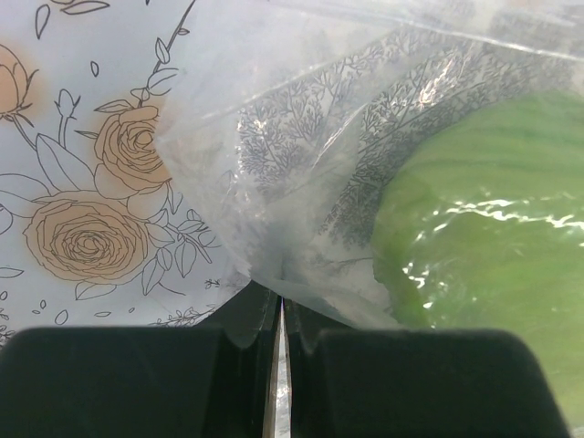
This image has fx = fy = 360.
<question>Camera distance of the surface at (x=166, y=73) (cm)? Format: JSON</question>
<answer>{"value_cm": 10.1}</answer>
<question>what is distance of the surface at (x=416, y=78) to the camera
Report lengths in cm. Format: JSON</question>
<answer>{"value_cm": 11.9}</answer>
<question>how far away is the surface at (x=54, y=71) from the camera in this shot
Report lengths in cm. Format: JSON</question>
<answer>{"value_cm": 9.4}</answer>
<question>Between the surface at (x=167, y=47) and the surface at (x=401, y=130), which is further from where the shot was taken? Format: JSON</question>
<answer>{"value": "surface at (x=401, y=130)"}</answer>
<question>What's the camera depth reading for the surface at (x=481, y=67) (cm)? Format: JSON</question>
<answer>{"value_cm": 12.1}</answer>
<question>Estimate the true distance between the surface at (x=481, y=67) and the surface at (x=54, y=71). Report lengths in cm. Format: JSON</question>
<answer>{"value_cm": 13.2}</answer>
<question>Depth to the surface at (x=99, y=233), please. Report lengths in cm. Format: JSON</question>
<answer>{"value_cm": 12.4}</answer>
